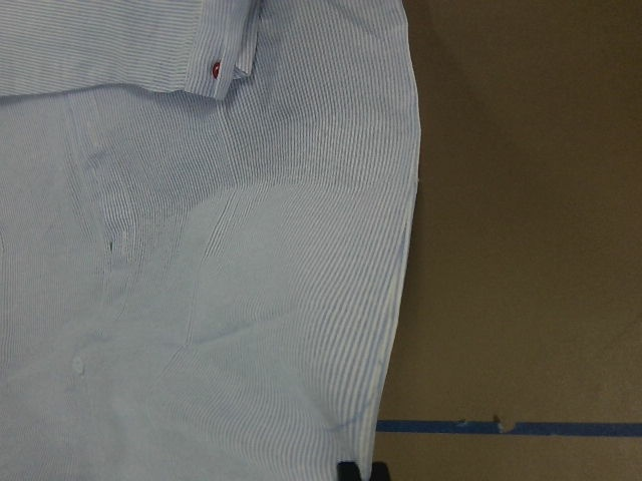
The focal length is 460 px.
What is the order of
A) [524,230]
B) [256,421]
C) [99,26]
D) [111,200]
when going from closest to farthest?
[256,421] < [524,230] < [99,26] < [111,200]

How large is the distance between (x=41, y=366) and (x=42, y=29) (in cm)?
30.3

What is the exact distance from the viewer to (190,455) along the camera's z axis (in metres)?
0.303

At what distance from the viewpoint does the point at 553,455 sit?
12.61 inches

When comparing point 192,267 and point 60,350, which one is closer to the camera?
point 192,267

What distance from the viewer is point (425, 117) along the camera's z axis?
0.974ft

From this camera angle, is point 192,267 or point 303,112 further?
point 192,267

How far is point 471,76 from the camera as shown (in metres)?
0.283

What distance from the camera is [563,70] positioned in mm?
267

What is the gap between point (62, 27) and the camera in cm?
36.6

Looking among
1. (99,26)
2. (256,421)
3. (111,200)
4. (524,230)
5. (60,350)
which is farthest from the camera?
(60,350)

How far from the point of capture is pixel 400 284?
24.5 centimetres

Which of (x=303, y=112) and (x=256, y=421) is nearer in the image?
(x=256, y=421)

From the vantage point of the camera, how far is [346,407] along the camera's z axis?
0.197m

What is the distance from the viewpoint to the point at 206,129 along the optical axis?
346 mm

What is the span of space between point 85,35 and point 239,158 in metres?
0.159

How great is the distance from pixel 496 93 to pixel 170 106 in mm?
232

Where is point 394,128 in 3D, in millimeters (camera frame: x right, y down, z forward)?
(48, -72, 304)

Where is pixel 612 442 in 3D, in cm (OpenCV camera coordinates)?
(19.2, 13.5, 30.5)

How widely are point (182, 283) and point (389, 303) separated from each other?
0.198 meters

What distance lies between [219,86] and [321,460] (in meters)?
0.257

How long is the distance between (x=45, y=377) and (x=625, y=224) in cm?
49.2

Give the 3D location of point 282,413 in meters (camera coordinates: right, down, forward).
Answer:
(-0.021, 0.091, 0.241)
